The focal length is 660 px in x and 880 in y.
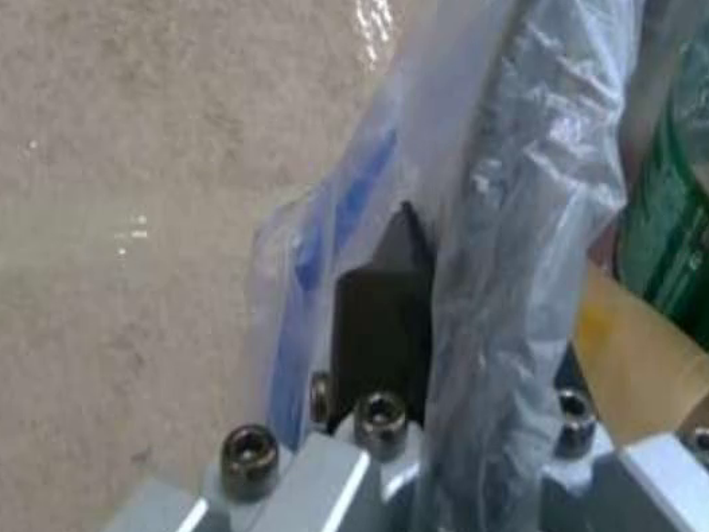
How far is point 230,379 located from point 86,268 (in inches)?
4.63

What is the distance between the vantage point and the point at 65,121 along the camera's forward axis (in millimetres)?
498

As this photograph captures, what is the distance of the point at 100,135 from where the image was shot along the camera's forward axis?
505 millimetres

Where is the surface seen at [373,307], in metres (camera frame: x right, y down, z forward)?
(0.004, 0.005, 0.111)

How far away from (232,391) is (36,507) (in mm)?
136

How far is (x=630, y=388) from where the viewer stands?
14.0 centimetres

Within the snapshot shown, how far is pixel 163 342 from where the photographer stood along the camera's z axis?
480 millimetres

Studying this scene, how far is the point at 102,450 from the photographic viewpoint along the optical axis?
17.56 inches

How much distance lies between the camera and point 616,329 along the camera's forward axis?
0.147 metres

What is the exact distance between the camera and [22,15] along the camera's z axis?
0.509 metres

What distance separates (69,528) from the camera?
0.426 metres

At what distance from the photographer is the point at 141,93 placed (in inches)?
20.76

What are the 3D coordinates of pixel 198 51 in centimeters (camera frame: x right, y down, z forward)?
(-12.9, -13.5, 55.6)

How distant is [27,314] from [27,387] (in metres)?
0.038

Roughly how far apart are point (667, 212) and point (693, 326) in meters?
0.022

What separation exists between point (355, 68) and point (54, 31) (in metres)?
0.254

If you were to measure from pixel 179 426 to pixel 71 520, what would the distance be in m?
0.080

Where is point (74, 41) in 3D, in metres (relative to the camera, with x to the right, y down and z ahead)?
(-0.217, -0.132, 0.519)
